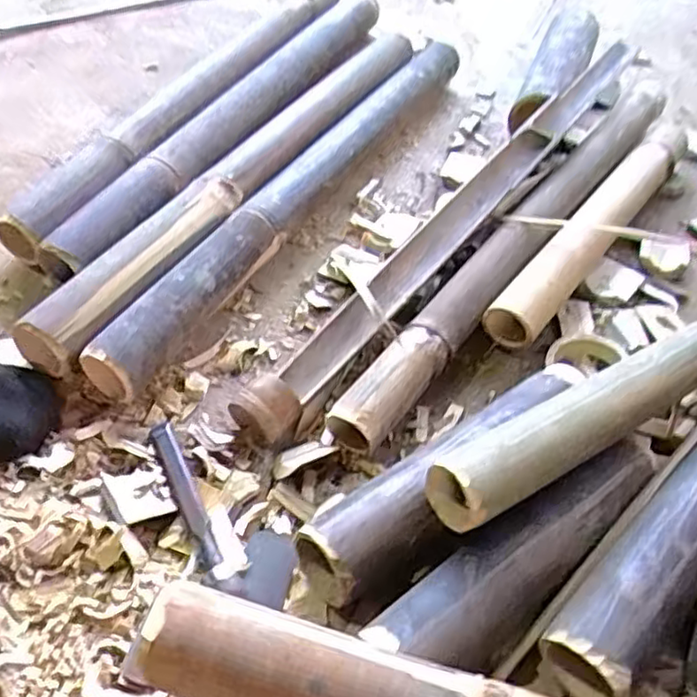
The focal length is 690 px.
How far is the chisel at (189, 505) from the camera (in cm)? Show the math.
Edges: (157, 425), (215, 565)
Actual size ~ 11.3 cm
Apparent size = sqrt((215 - 157)**2 + (565 - 425)**2) = 152 px
Depth = focal length * actual size / apparent size = 690 * 11.3 / 152 = 51.3 cm
